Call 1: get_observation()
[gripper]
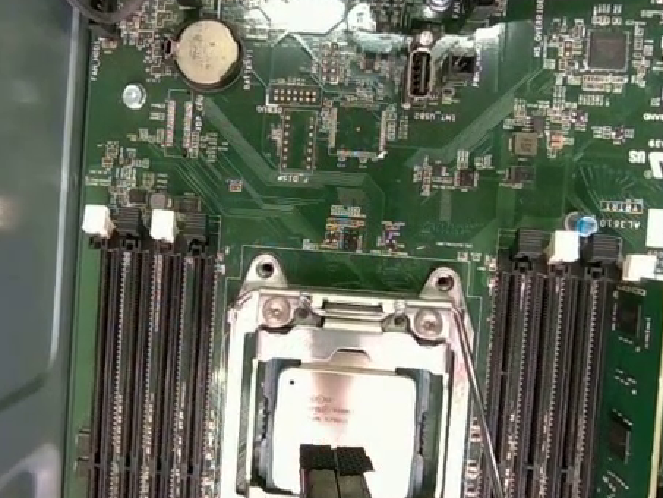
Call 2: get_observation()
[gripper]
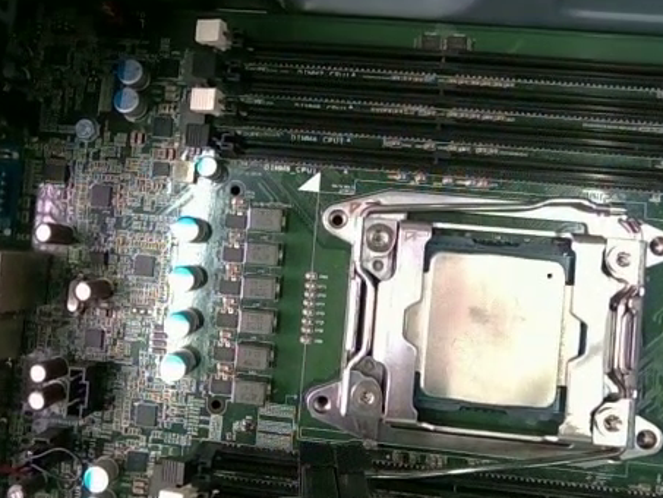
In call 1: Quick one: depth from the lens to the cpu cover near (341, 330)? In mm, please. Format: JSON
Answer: {"value_mm": 179}
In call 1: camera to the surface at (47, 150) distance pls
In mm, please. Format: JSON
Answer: {"value_mm": 166}
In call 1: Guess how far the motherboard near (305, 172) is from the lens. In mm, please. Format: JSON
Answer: {"value_mm": 182}
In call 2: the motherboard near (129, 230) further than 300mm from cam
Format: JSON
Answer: {"value": false}
